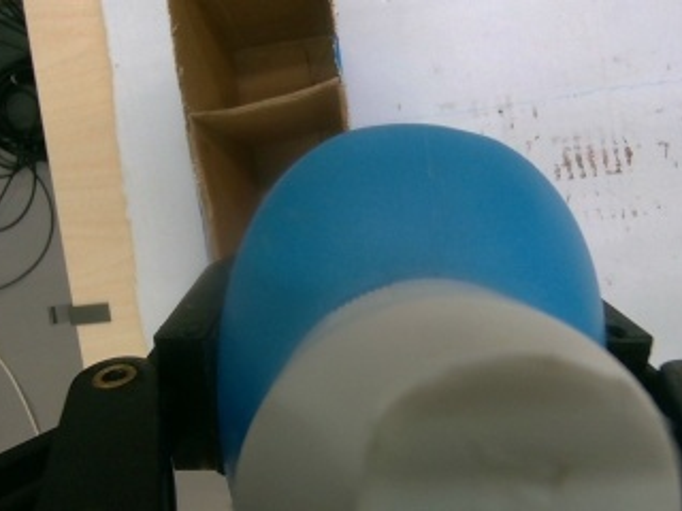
Query: Along the viewing direction, how far away is the surface at (103,248)? No need to be exact.
Result: 482 mm
Query: Could you tell me how far apart the surface at (625,309) and the surface at (88,271) really are? No need to be exact.
Result: 542 mm
Query: Guess how far the surface at (474,126) is from the lens. No need to be exact.
Result: 435 mm
Query: Which is the more distant of the surface at (37,356) and the surface at (529,124)?
Result: The surface at (37,356)
